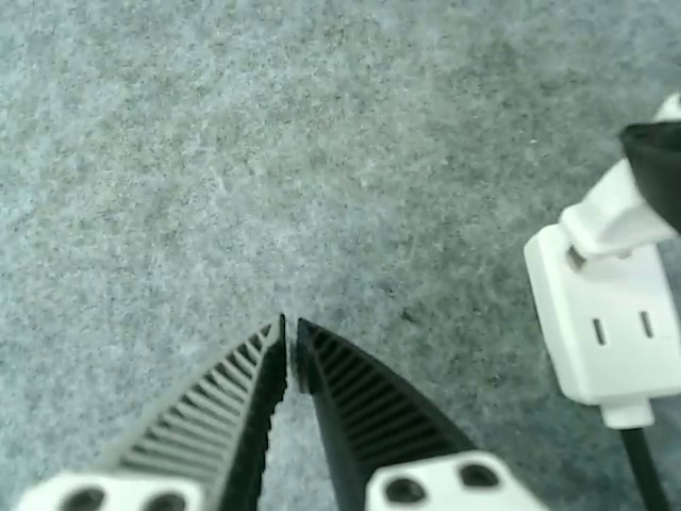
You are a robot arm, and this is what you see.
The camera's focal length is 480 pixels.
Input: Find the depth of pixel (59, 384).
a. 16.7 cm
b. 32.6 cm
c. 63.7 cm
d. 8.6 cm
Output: a
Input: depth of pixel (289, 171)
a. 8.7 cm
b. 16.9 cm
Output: b
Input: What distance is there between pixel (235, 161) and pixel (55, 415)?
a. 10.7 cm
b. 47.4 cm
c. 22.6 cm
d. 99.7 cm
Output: a
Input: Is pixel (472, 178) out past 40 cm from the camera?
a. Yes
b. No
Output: b
